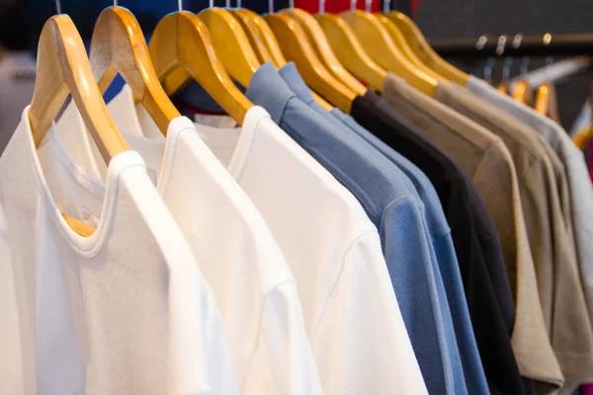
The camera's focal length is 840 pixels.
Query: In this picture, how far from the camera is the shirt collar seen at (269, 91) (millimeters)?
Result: 899 mm
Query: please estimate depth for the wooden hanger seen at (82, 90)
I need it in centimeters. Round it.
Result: 77 cm
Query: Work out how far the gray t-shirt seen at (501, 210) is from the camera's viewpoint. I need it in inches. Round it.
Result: 39 in
